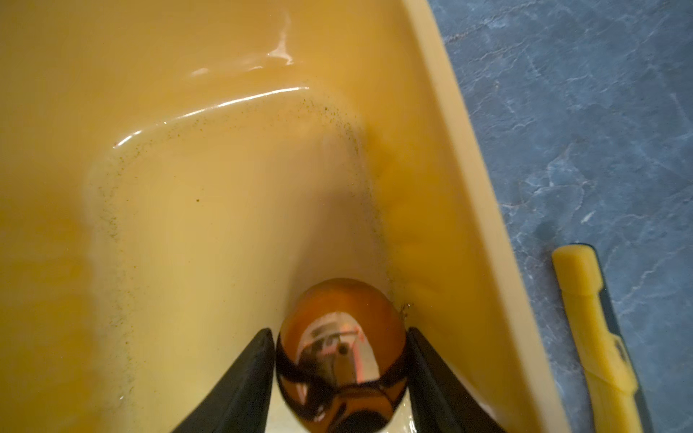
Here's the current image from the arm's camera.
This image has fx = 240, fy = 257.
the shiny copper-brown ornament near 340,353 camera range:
7.0 centimetres
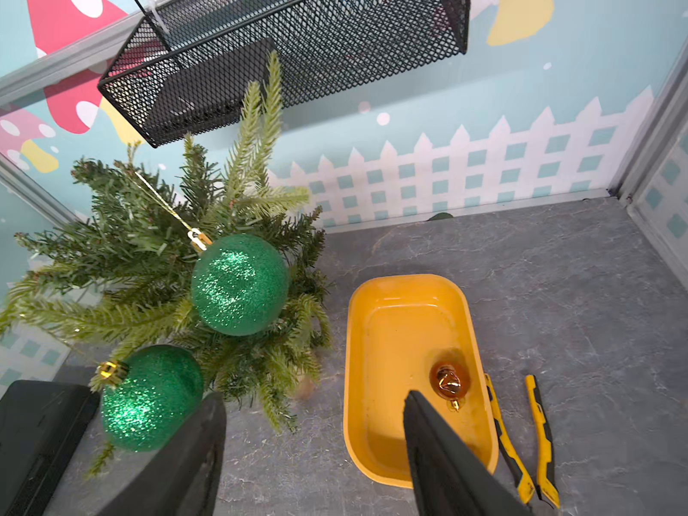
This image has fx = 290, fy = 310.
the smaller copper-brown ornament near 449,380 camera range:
38.3 centimetres
